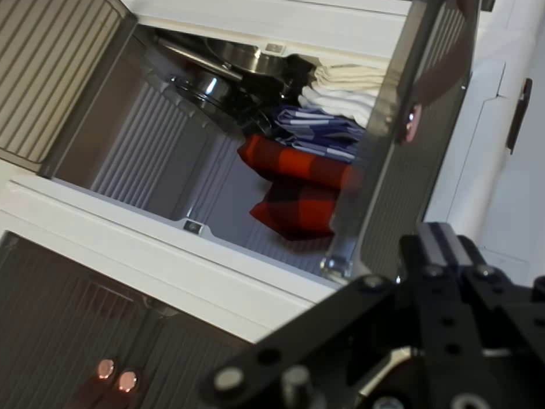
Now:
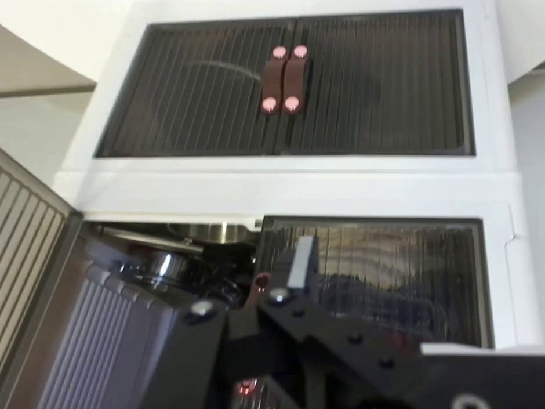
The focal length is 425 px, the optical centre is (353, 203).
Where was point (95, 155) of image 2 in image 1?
out of view
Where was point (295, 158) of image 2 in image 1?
out of view
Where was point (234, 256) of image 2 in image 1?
[266, 89]
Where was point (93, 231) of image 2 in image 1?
[151, 39]
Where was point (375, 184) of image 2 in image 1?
[381, 25]
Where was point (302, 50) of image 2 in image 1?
out of view
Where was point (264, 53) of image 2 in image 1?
out of view
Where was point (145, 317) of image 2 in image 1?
[199, 136]
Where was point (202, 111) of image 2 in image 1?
out of view
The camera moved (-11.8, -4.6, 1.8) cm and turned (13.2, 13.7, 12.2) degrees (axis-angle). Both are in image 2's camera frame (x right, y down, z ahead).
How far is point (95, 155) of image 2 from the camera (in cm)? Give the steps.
In image 1: out of view, so can't triangulate
Depth: about 45.7 cm
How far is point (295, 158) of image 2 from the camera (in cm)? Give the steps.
In image 1: out of view, so can't triangulate
Depth: about 42.4 cm
